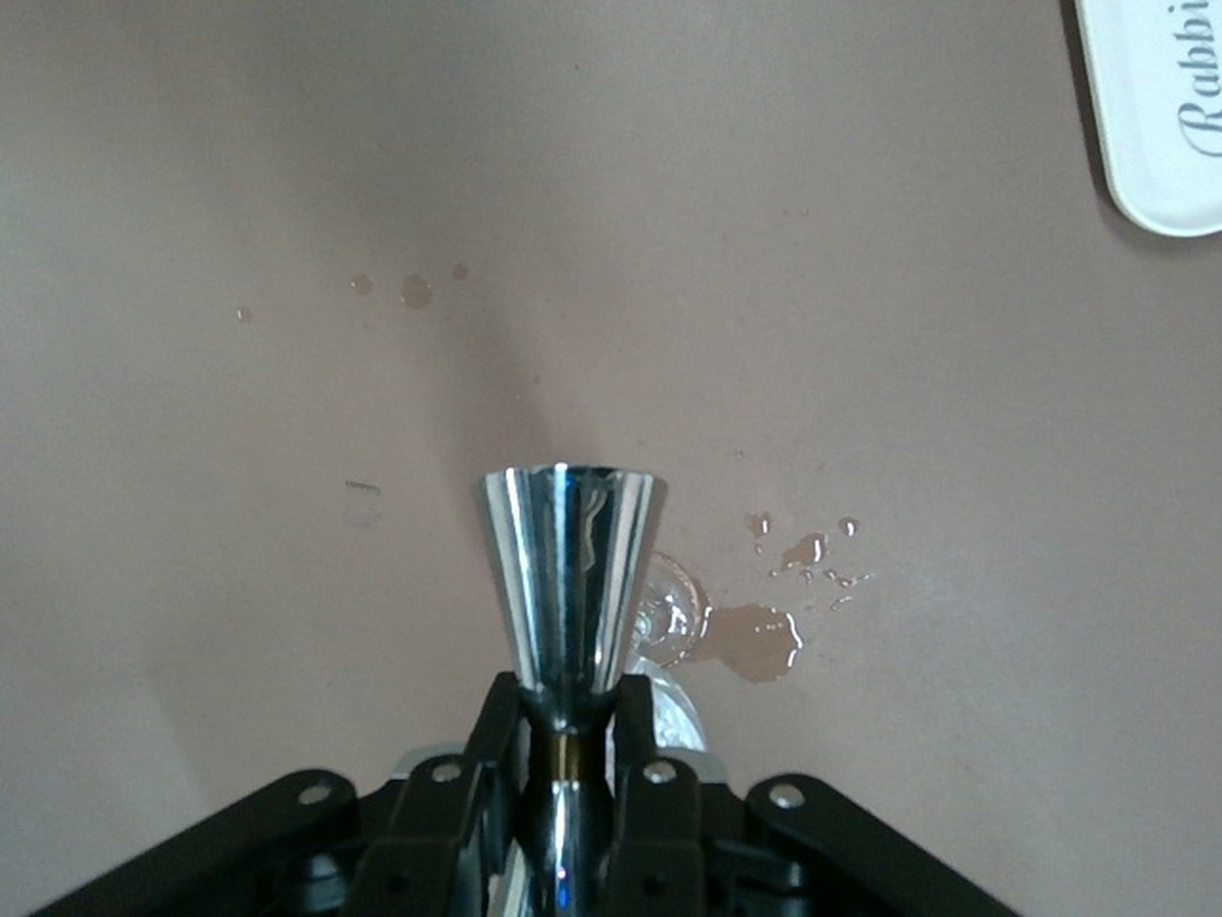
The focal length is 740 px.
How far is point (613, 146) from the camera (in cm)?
35.0
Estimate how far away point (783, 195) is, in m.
0.34
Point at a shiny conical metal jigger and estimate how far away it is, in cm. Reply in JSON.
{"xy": [571, 574], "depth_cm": 13.4}
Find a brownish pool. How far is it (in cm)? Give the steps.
Pixel: (755, 642)
Opposite edges: (707, 629), (795, 655)
Apparent span = sqrt((795 - 707)^2 + (655 - 629)^2) = 92 px
Actual span ≈ 4.8 cm
Distance from the camera = focal length * actual span / apparent span = 740 * 4.8 / 92 = 38.6 cm
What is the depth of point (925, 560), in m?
0.37
